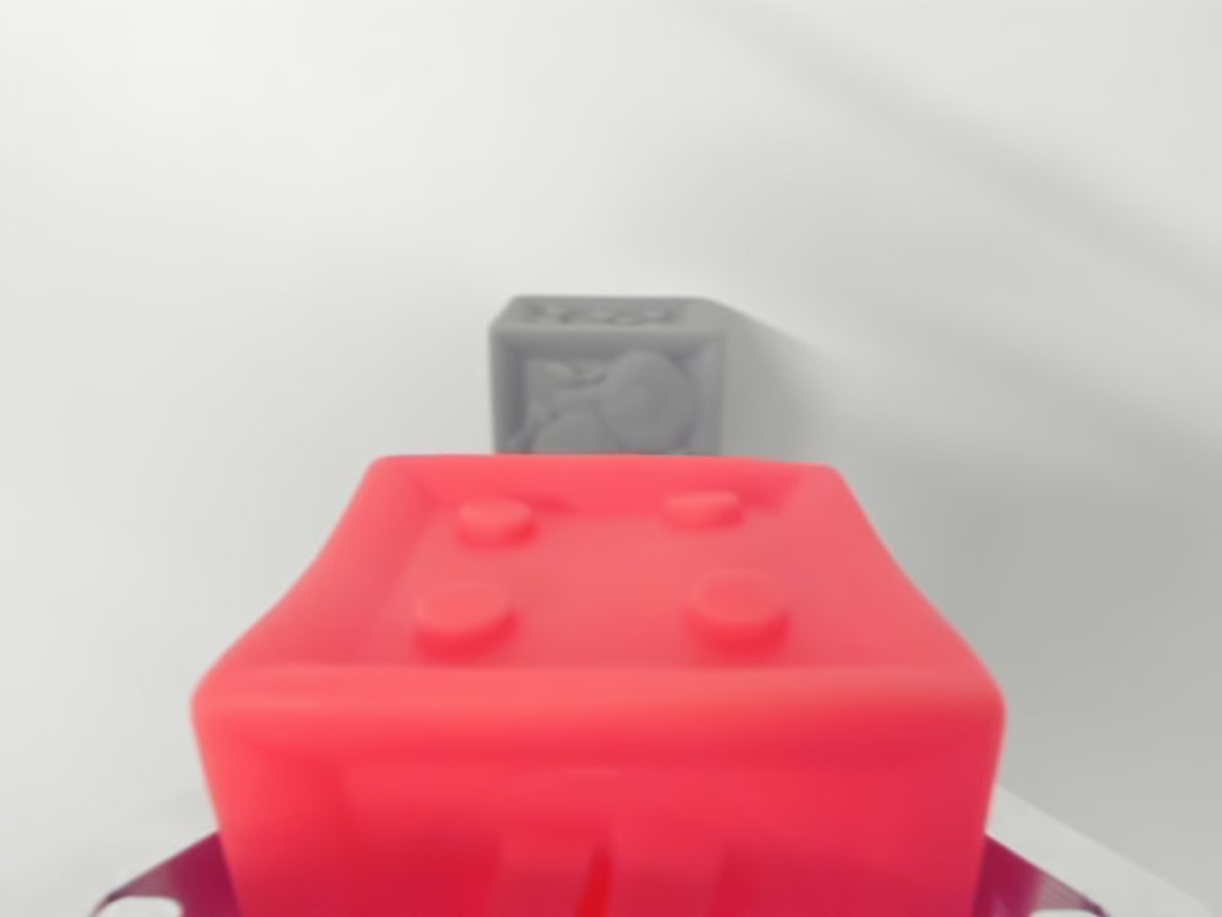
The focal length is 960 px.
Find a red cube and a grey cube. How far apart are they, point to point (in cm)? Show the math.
Red cube: pixel (558, 686), depth ~ 6.7 cm
Grey cube: pixel (596, 373), depth ~ 22.2 cm
Gap across the image ~ 3.6 cm
Depth gap = 22.2 - 6.7 = 15.5 cm
Total distance = sqrt(gap across the image**2 + depth gap**2) = sqrt(3.6**2 + 15.5**2) = 15.9 cm
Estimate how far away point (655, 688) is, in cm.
6.7
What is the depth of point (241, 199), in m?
0.260
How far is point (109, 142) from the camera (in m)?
0.256
